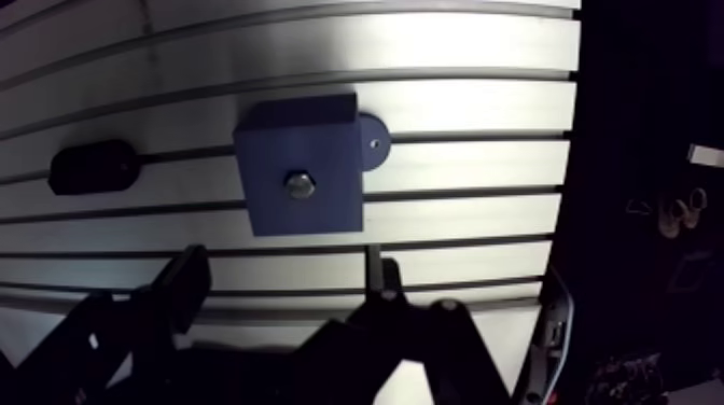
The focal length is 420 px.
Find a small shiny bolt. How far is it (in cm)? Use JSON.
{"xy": [300, 182], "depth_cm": 25.0}
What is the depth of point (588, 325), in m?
1.778
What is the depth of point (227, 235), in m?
0.359
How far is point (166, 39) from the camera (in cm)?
27.1
